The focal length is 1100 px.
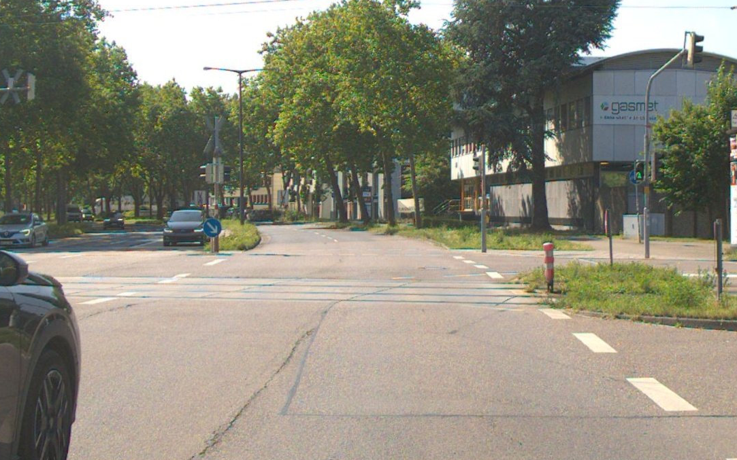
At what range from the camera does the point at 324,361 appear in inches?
421

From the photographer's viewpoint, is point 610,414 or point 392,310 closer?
point 610,414

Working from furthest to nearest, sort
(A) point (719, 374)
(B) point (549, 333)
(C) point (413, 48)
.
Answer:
(C) point (413, 48)
(B) point (549, 333)
(A) point (719, 374)

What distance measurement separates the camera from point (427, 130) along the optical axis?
180 feet

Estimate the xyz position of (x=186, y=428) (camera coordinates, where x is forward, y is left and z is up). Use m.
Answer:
(7.55, 1.22, -1.27)

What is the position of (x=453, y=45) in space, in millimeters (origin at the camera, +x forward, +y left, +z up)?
(60962, -4736, 9817)

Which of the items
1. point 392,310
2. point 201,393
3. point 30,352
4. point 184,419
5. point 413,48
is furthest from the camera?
point 413,48

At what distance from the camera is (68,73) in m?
53.6

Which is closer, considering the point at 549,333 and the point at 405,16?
the point at 549,333

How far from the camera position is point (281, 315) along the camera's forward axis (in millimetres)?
14713

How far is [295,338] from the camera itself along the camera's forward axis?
484 inches

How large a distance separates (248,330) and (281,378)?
3.52 meters

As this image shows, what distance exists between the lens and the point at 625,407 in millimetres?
8324

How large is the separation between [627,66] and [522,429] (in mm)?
54325

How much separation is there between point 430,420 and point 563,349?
13.2ft

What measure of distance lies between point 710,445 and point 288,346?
5651 mm

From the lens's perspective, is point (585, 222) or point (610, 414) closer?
point (610, 414)

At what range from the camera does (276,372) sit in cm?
984

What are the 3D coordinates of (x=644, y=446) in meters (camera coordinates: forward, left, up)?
(6.98, -1.76, -1.32)

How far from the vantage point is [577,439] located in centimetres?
717

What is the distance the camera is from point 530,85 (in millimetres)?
57276

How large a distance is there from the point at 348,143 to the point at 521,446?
72.8m

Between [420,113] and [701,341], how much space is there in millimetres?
45525
